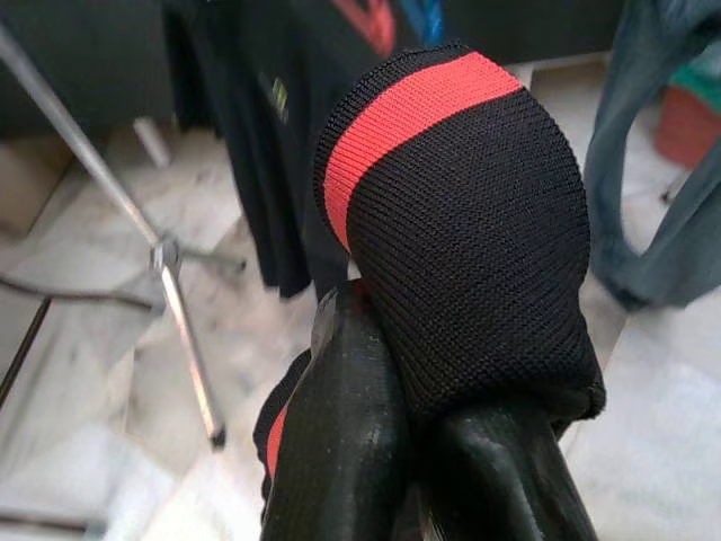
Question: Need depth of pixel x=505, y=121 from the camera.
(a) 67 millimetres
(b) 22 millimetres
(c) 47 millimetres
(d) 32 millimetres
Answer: (a)

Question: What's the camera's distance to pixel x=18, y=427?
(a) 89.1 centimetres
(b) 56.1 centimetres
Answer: (a)

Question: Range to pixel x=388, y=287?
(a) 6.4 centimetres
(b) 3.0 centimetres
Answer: (a)

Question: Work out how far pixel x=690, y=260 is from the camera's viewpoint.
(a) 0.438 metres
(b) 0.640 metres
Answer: (b)

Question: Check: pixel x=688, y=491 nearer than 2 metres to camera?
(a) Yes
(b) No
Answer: (a)

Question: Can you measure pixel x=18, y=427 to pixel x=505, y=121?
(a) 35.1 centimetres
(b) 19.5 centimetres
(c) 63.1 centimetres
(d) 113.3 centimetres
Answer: (d)

